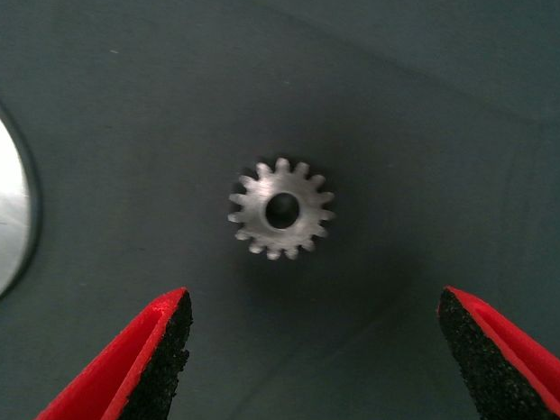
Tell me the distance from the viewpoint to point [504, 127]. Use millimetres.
167 millimetres
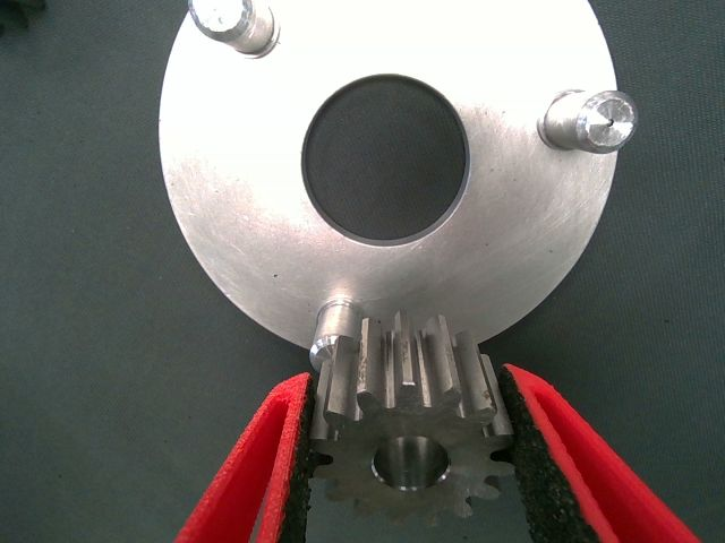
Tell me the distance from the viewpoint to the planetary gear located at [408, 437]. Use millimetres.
87 millimetres
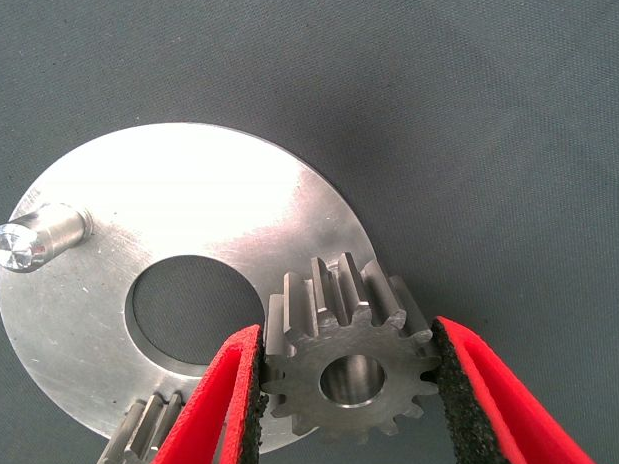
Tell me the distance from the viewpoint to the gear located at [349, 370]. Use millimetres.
93 millimetres
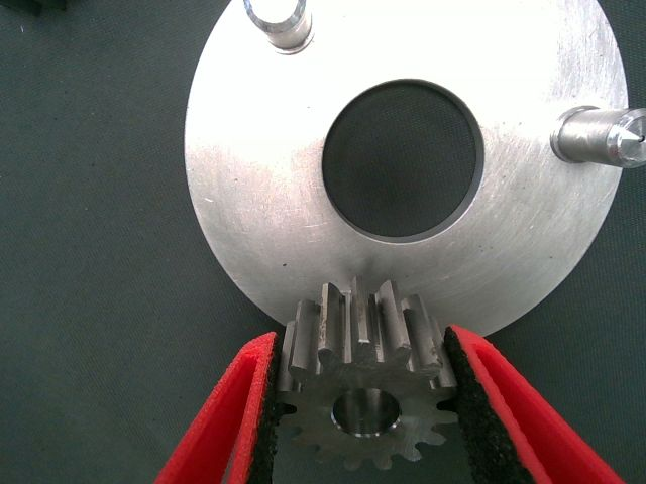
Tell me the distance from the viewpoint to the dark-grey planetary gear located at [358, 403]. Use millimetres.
90 millimetres
